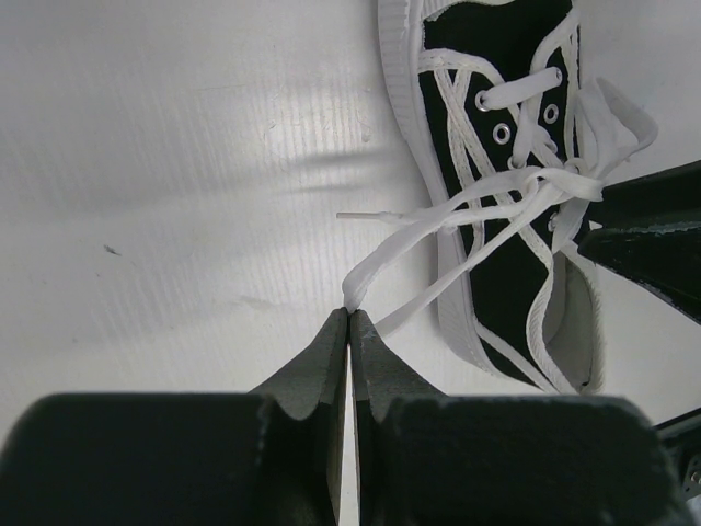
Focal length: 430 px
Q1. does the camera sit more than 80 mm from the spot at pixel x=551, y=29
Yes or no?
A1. yes

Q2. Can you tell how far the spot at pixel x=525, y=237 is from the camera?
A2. 189 mm

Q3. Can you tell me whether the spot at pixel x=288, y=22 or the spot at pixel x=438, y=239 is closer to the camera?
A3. the spot at pixel x=288, y=22

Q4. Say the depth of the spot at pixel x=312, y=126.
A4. 208 mm

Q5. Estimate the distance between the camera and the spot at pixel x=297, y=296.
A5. 239 mm

